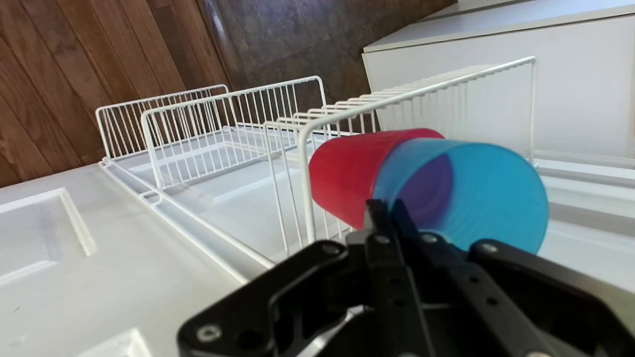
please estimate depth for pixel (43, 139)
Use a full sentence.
From where the picture was taken, pixel (43, 139) is about 810 mm away.

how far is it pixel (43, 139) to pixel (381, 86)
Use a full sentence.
The 3D distance between pixel (43, 139) and pixel (381, 86) comes to 1012 mm.

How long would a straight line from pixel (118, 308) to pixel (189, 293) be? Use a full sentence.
The distance from pixel (118, 308) to pixel (189, 293) is 61 mm.

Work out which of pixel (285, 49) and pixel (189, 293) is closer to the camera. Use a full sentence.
Between pixel (285, 49) and pixel (189, 293), the lens is nearest to pixel (189, 293).

